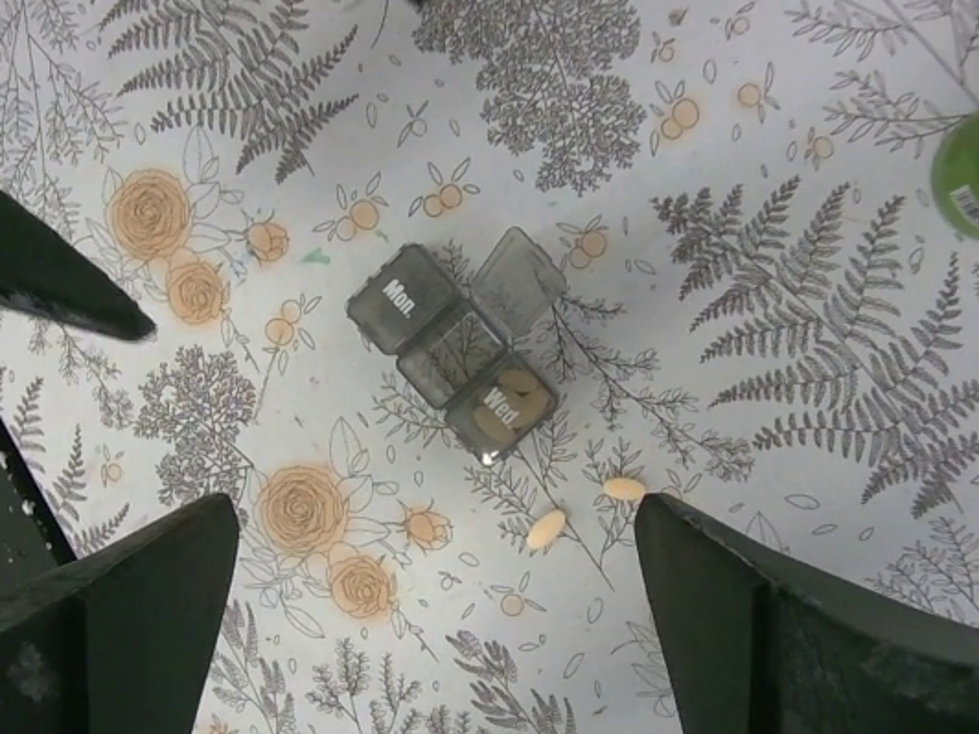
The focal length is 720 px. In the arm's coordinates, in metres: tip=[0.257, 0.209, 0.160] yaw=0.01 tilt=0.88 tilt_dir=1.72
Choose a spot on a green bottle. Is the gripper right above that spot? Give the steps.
Green bottle: at (978, 160)
Going straight down, the gripper lands at: (495, 467)
Gap right in the image ≈ 0.163 m
Gap up in the image ≈ 0.103 m
Image right, in the arm's axes = (cos(yaw), sin(yaw)) = (cos(0.01), sin(0.01)) = (1.000, 0.010)
Image up, in the arm's axes = (-sin(yaw), cos(yaw)) = (-0.010, 1.000)
Move = gap right * image right + gap up * image up = 0.163 * (1.000, 0.010) + 0.103 * (-0.010, 1.000) = (0.162, 0.105) m
Target = tip + move = (0.257, 0.209) + (0.162, 0.105) = (0.419, 0.314) m
Distance to move = sqrt(0.162^2 + 0.105^2) = 0.193 m
Lined up (within 0.02 m)? 0.193 >= 0.02, so no
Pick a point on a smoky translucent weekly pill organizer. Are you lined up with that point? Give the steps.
Smoky translucent weekly pill organizer: at (451, 339)
Going straight down, the gripper lands at: (495, 467)
Gap right in the image ≈ -0.014 m
Gap up in the image ≈ 0.051 m
Image right, in the arm's axes = (cos(yaw), sin(yaw)) = (cos(0.01), sin(0.01)) = (1.000, 0.010)
Image up, in the arm's axes = (-sin(yaw), cos(yaw)) = (-0.010, 1.000)
Move = gap right * image right + gap up * image up = -0.014 * (1.000, 0.010) + 0.051 * (-0.010, 1.000) = (-0.015, 0.051) m
Target = tip + move = (0.257, 0.209) + (-0.015, 0.051) = (0.242, 0.260) m
Distance to move = sqrt((-0.015)^2 + 0.051^2) = 0.053 m
Lined up (within 0.02 m)? 0.053 >= 0.02, so no
